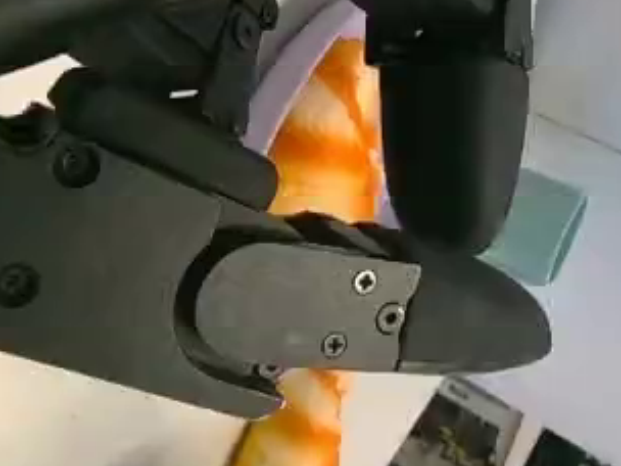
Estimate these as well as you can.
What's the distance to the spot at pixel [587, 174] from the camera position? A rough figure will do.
Estimated at 60 cm.
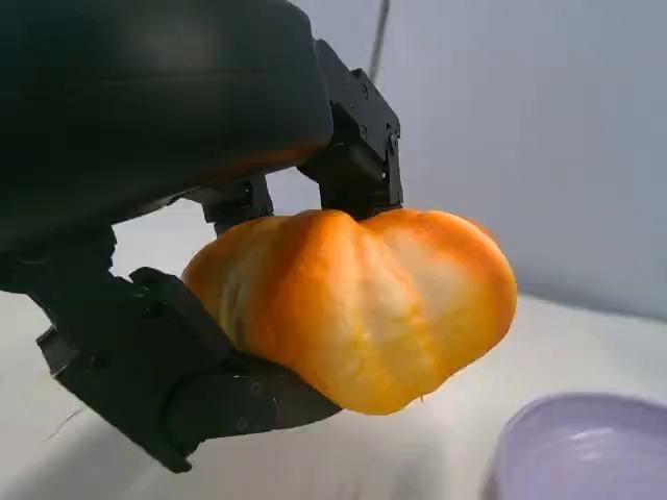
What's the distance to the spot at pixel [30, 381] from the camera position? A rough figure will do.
Estimated at 19 cm.
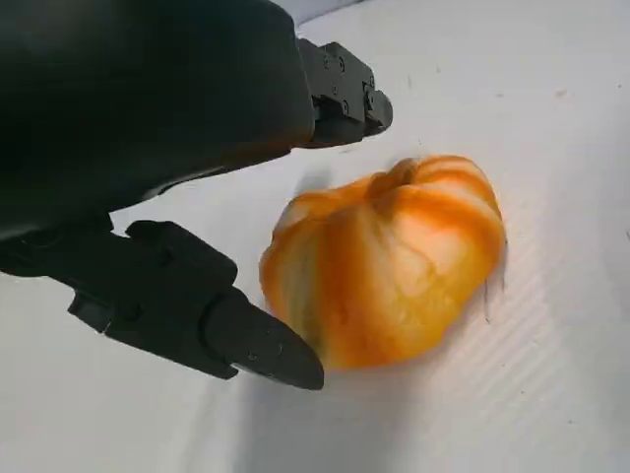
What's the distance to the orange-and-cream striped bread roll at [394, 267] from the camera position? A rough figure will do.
Estimated at 14 cm.
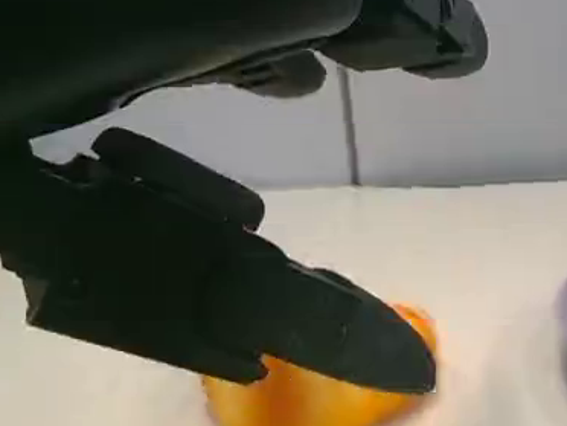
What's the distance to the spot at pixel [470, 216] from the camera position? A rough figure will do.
Estimated at 48 cm.
